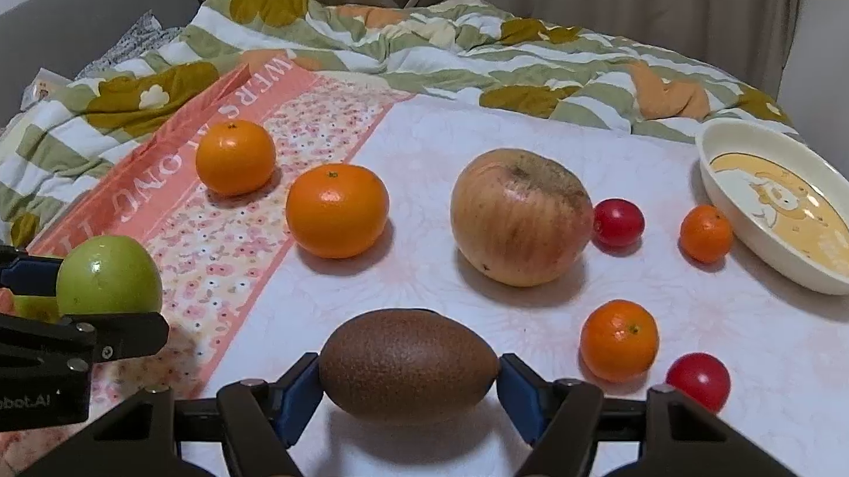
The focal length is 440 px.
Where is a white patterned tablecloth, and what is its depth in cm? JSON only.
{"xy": [425, 144], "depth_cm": 32.8}
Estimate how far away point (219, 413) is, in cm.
8.5
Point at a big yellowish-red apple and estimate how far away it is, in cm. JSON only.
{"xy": [521, 217], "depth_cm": 18.4}
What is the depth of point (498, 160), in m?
0.20
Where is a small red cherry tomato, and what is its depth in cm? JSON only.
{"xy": [618, 223], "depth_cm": 22.9}
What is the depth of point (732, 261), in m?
0.23
